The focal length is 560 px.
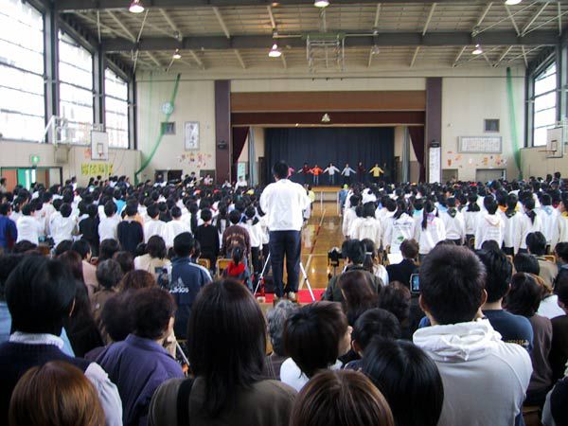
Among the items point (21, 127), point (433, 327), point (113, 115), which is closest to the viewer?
point (433, 327)

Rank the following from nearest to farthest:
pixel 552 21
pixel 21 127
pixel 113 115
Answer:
pixel 21 127
pixel 552 21
pixel 113 115

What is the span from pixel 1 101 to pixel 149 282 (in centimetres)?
1197

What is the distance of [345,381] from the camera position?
1188mm

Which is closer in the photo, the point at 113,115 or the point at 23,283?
the point at 23,283

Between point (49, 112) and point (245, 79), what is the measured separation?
8.55 meters

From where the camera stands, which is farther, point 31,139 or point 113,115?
point 113,115

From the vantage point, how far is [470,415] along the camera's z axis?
174cm

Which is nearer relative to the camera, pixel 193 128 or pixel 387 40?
pixel 387 40

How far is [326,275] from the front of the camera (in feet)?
29.8

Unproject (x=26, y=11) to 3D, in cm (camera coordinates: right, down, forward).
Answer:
(-658, -513, 1440)

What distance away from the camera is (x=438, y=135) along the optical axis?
21.7 meters

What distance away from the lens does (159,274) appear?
450 centimetres

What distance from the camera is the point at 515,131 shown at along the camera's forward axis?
21672mm

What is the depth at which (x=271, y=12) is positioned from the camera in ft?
51.9

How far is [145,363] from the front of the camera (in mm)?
2275

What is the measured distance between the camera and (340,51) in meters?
19.5

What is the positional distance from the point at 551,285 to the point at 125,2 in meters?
12.9

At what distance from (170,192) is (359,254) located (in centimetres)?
825

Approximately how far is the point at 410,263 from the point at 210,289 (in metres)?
3.47

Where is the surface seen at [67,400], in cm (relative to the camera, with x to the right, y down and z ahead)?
(-52, 45, 135)

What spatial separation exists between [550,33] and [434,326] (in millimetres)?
18926

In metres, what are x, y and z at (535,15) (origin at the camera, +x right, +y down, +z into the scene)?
(7.24, -5.69, 16.28)
